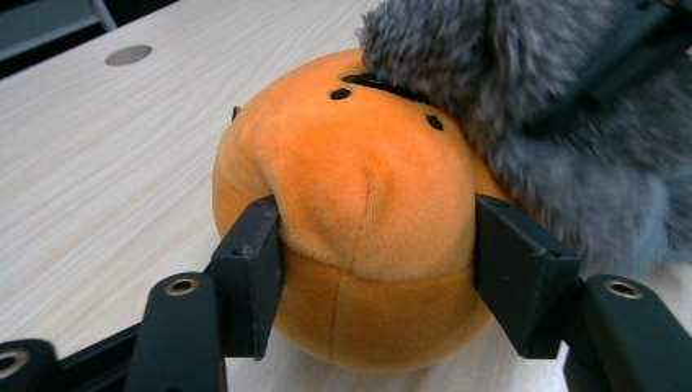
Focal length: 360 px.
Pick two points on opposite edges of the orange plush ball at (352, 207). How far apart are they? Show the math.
Actual span ≈ 9.0 cm
Endpoints: (266, 88), (456, 350)
Span in the image = sqrt((456 - 266)^2 + (350 - 88)^2) = 324 px
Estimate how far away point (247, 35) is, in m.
0.40
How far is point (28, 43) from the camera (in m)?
1.57
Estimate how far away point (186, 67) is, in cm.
35.6
